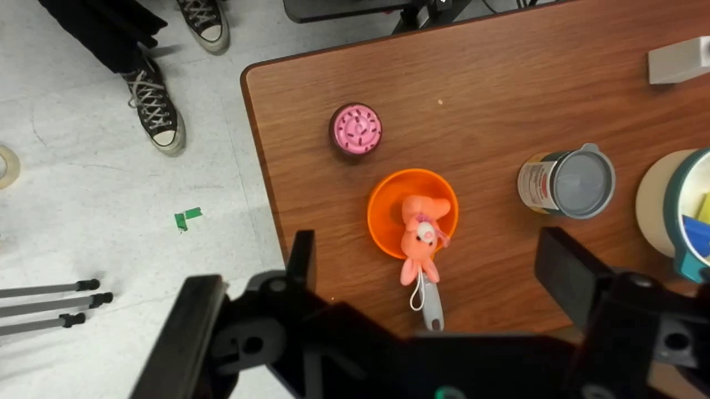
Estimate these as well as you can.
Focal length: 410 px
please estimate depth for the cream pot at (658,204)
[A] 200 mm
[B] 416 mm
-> [B]
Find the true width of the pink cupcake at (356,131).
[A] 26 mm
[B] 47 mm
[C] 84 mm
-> [B]
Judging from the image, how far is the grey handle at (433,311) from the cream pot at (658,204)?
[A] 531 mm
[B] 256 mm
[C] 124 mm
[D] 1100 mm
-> [B]
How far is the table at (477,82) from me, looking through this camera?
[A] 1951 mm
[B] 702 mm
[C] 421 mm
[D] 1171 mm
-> [C]
